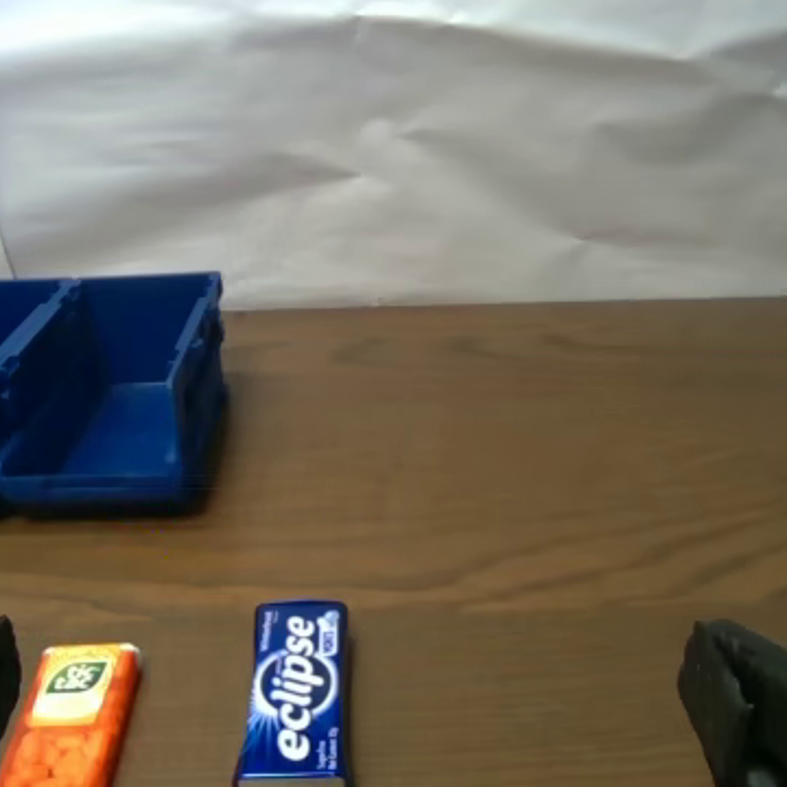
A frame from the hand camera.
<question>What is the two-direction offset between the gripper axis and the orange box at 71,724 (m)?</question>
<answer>0.106 meters to the left; 0.152 meters down</answer>
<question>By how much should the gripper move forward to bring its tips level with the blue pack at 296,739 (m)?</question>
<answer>around 0.086 meters</answer>
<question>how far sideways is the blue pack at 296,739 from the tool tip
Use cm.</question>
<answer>2.3 centimeters to the left</answer>
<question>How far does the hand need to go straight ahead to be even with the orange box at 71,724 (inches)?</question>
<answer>around 3.8 inches</answer>
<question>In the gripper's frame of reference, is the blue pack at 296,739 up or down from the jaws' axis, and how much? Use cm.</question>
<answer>14.4 centimeters down</answer>
